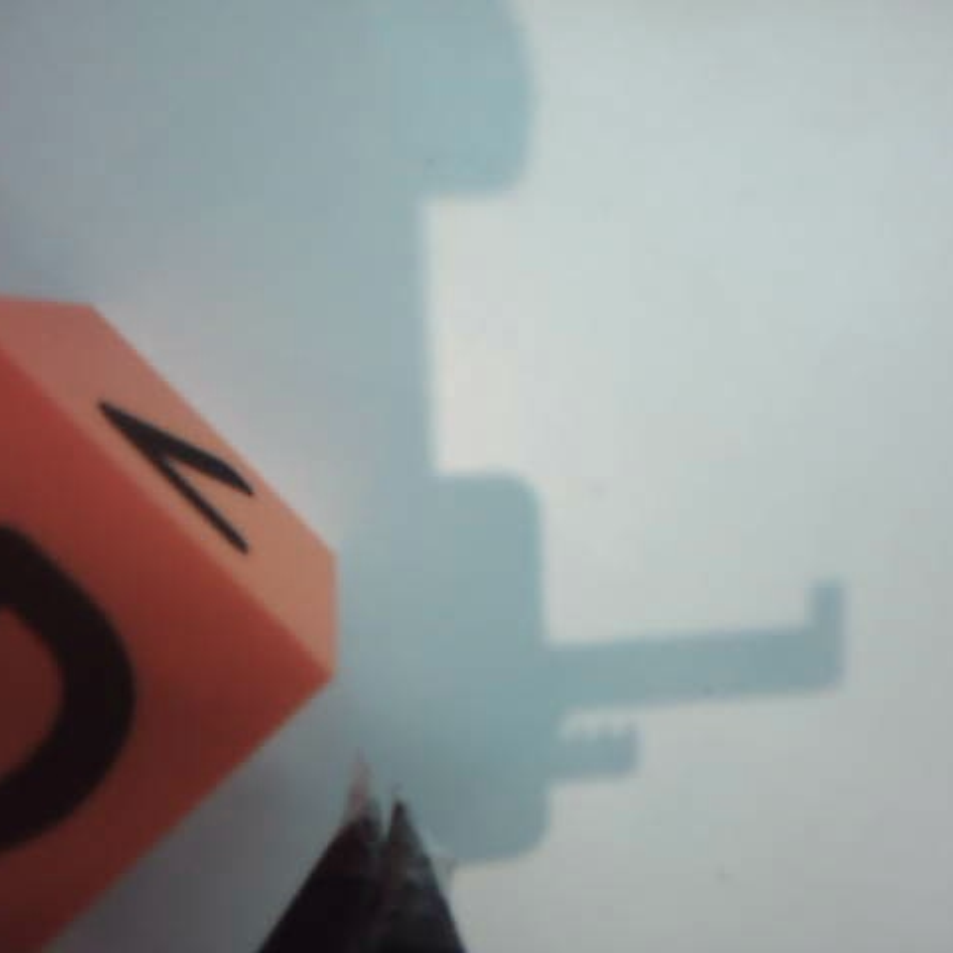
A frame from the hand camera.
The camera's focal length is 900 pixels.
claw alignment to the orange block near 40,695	Left 1.3 in, up 0.7 in
